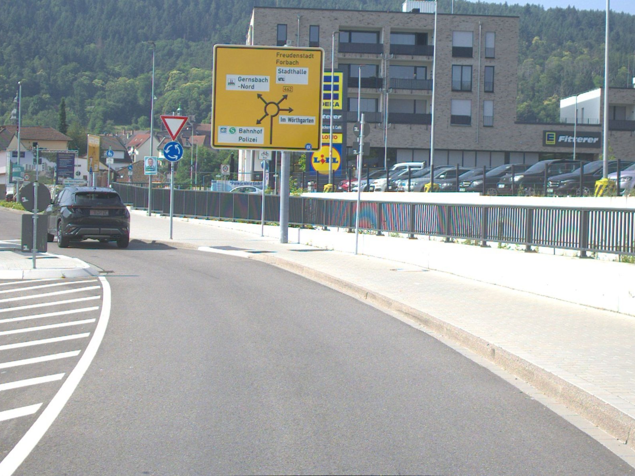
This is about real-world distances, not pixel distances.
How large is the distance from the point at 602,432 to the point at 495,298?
35.4ft

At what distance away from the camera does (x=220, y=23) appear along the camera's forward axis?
3796cm

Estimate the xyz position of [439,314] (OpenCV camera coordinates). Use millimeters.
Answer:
(1567, 975, 17465)

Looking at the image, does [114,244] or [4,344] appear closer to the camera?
[4,344]

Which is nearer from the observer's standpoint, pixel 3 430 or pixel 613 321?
pixel 3 430

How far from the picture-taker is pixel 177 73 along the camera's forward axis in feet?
125

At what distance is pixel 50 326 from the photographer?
1672cm

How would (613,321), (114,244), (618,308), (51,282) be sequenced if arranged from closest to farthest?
(613,321), (618,308), (51,282), (114,244)

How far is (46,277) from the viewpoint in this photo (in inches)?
994

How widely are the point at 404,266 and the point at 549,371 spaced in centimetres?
1565

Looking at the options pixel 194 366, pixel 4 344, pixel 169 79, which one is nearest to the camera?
pixel 194 366

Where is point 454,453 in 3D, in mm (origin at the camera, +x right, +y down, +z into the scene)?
(864, 1353, 8564)

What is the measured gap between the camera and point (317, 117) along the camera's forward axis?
3836cm

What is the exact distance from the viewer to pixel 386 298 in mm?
21001

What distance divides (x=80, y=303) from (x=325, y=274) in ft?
23.6

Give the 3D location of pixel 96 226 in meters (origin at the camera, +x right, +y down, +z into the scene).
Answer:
(-5.79, -0.30, 35.67)

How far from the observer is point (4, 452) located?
843 cm

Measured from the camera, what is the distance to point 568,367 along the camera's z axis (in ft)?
39.7

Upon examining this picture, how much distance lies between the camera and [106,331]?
1636 cm

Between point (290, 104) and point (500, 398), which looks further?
point (290, 104)

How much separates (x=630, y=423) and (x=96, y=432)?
141 inches

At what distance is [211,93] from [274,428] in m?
29.5

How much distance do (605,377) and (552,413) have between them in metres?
1.37
